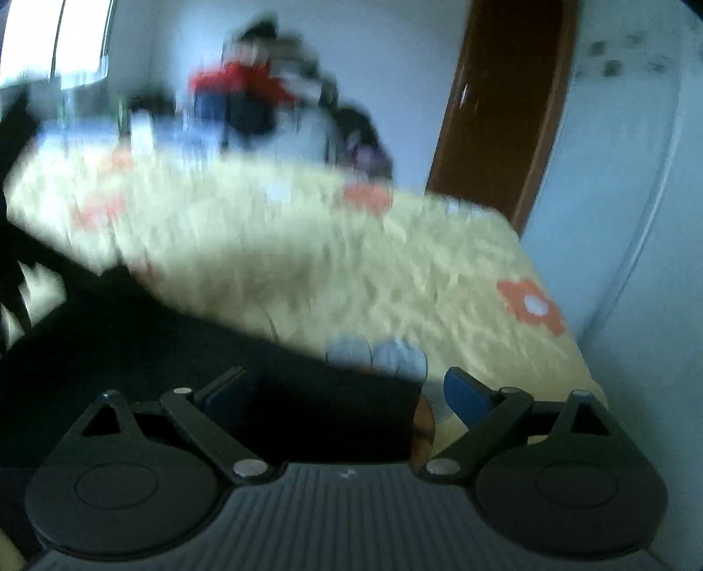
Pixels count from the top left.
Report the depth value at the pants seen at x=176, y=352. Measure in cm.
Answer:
15.8 centimeters
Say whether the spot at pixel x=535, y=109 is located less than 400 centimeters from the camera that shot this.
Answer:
Yep
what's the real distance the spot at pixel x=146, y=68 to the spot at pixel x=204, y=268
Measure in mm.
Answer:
3086 millimeters
